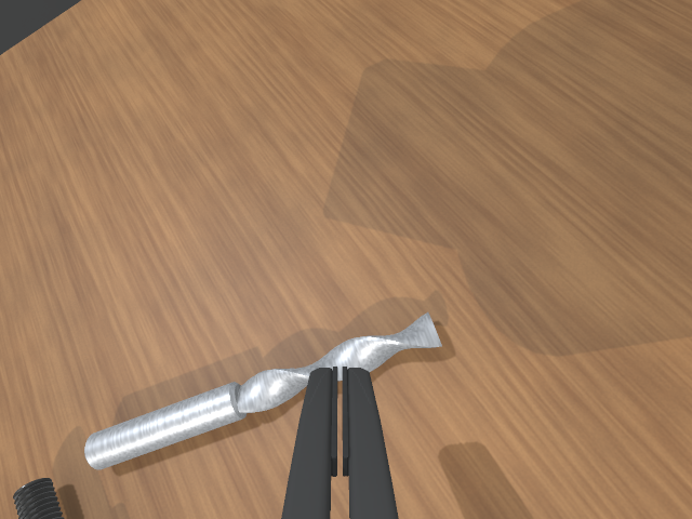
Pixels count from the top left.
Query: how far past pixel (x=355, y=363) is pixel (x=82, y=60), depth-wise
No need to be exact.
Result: 123 millimeters
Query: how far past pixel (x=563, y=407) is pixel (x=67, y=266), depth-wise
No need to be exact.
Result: 71 millimeters
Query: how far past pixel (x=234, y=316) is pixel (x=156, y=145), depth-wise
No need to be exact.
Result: 49 millimeters
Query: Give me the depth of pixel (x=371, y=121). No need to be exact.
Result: 201 millimeters
